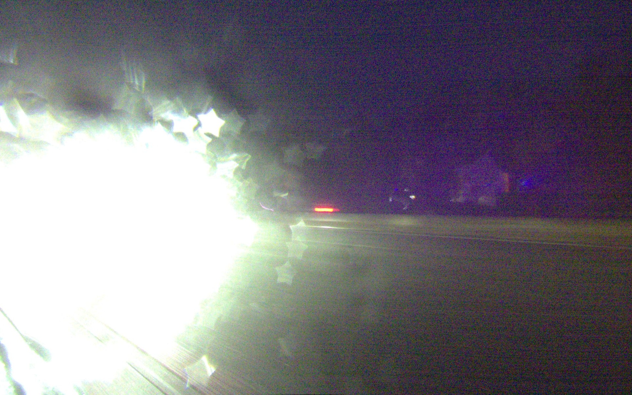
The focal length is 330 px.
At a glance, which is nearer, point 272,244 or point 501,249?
point 501,249

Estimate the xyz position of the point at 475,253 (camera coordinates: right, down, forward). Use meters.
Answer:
(4.44, 1.49, 8.86)

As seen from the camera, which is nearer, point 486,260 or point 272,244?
point 486,260

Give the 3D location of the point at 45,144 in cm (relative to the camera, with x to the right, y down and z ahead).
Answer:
(-285, -54, 352)

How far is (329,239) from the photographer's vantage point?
12.8 meters

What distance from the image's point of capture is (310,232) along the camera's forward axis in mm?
15767

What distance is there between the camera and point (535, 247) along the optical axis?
9.83 metres

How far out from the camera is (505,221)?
12.2 meters

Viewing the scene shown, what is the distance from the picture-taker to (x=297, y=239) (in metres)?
12.9

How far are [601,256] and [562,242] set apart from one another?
2.65 metres

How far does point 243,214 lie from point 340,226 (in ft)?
27.3

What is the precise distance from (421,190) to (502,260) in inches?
2258

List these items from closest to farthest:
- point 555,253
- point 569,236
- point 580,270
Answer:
point 580,270 → point 555,253 → point 569,236

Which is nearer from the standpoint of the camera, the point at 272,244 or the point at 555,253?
the point at 555,253

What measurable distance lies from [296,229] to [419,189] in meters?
50.0

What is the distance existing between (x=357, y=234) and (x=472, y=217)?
4.62 m

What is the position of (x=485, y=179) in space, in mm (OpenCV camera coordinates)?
(25725, -2481, 48470)

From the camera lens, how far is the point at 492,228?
12.4m

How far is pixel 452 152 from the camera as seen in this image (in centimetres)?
4937

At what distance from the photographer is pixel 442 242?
36.3ft

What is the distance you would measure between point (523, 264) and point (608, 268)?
1.46 metres

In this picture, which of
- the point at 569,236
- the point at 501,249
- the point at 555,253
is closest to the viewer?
the point at 555,253

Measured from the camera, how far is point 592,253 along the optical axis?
27.2 ft
